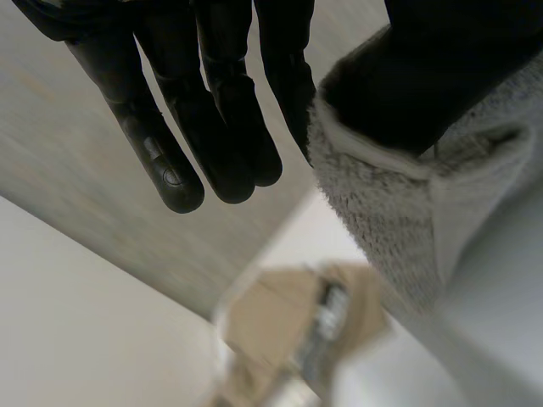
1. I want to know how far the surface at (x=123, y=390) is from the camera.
20.7 inches from the camera.
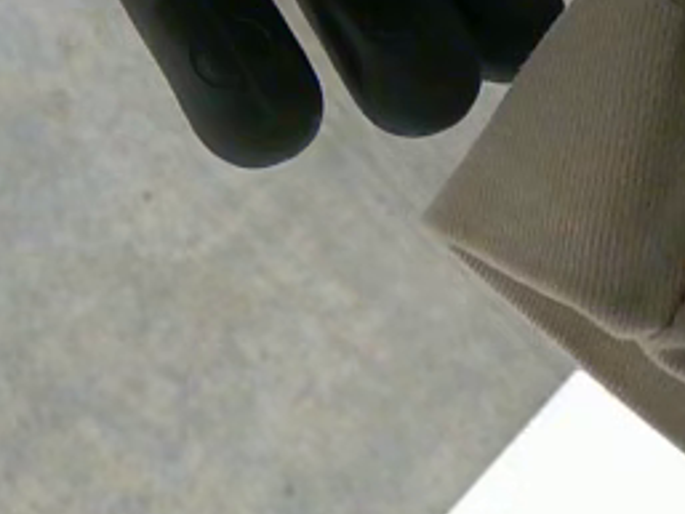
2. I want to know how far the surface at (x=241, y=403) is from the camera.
30.2 inches from the camera.
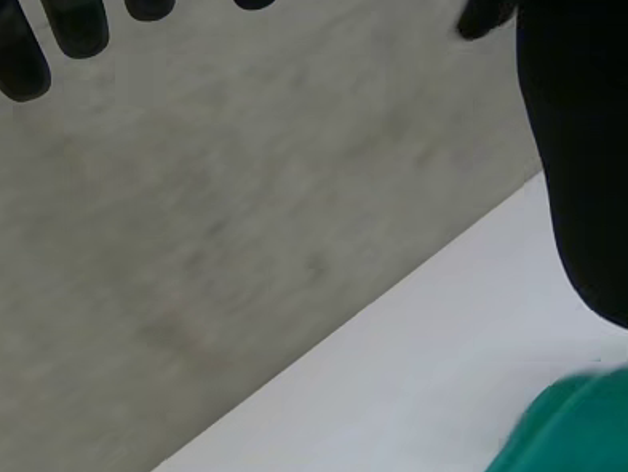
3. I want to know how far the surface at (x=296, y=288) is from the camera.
27.3 inches from the camera.
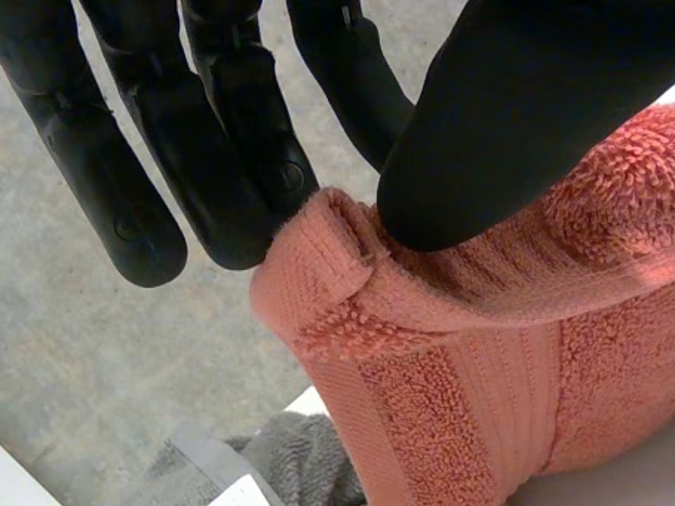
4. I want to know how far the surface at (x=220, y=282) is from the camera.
24.6 inches from the camera.
